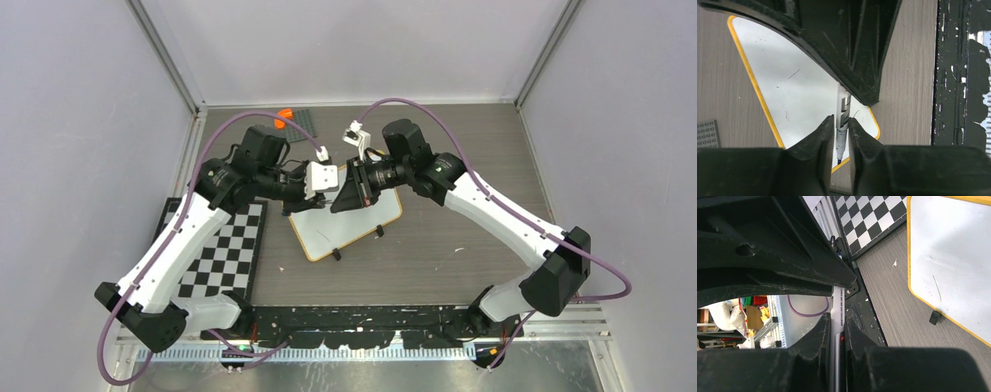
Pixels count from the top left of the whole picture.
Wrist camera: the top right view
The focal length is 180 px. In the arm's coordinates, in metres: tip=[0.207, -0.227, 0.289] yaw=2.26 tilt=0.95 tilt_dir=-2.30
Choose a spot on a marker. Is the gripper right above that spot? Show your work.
Marker: pixel (843, 118)
Where the gripper would land: (840, 120)
Offset right in the image ≈ 0.006 m
Offset up in the image ≈ 0.003 m
Image right, in the arm's axes = (cos(yaw), sin(yaw)) = (cos(2.26), sin(2.26)) = (-0.636, 0.772)
Image up, in the arm's axes = (-sin(yaw), cos(yaw)) = (-0.772, -0.636)
Move = offset right * image right + offset up * image up = 0.006 * (-0.636, 0.772) + 0.003 * (-0.772, -0.636) = (-0.006, 0.003) m
Target = tip + move = (0.207, -0.227) + (-0.006, 0.003) = (0.201, -0.224) m
Distance to move = sqrt((-0.006)^2 + 0.003^2) = 0.007 m
Lined up (within 0.02 m)? 0.007 < 0.02, so yes
